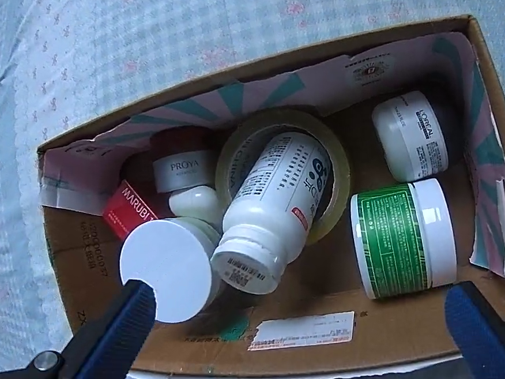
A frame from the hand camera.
Q1. If a zoomed-in crop is centered on the small white jar at <400, 227> and I want it on the tape roll at <249, 138> instead, which way do I slide the crop, left or right?
A1. left

Q2. From the camera's view, is the claim 'the small white jar at <400, 227> is not right of the white pill bottle at <268, 217>' mistaken?
A2. yes

Q3. Would a gripper nudging the cardboard box at <394, 334> straight to the image's vertical midline push it right or left?
A3. left

Q4. Would turning the camera left swing it away from or toward the cardboard box at <394, 334>?
A4. away from

